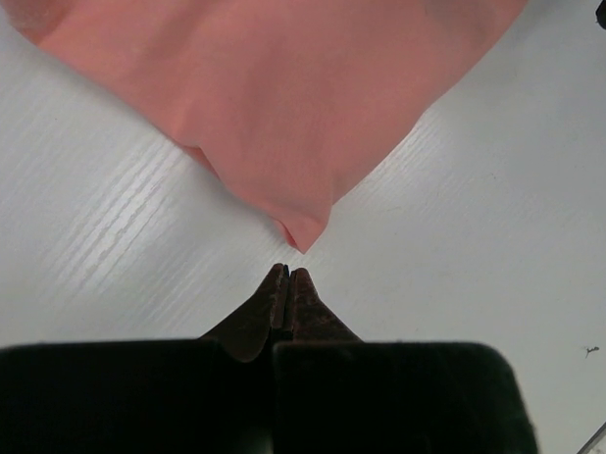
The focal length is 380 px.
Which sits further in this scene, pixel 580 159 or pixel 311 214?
pixel 580 159

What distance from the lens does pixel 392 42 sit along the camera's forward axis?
178 millimetres

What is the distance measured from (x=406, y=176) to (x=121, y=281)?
0.567 feet

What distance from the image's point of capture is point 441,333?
0.263 metres

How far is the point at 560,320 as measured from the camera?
0.934ft

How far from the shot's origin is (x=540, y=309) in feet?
0.912

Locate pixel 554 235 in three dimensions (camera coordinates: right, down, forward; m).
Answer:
(0.177, 0.006, 0.266)

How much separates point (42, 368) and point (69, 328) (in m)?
0.205

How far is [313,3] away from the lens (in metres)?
0.171

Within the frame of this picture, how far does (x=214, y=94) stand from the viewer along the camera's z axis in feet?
0.583

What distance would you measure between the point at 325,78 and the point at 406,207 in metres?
0.096

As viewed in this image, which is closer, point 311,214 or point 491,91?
point 311,214

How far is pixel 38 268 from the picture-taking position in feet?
0.641

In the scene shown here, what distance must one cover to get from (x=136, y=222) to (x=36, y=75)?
80 mm

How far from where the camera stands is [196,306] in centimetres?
21.9

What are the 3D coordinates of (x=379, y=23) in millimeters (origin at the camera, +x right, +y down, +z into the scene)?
(36, -94, 176)

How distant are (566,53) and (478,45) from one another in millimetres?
84

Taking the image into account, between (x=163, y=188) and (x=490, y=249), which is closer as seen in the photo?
(x=163, y=188)

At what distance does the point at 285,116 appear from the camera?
179 millimetres

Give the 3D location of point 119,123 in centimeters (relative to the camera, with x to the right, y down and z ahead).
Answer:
(-9.1, -5.1, 18.9)

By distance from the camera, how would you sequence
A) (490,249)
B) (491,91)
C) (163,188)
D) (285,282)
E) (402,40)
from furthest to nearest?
1. (490,249)
2. (491,91)
3. (163,188)
4. (402,40)
5. (285,282)

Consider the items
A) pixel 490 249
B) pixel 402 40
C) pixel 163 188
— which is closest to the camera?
pixel 402 40

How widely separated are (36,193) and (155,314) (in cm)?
8.5
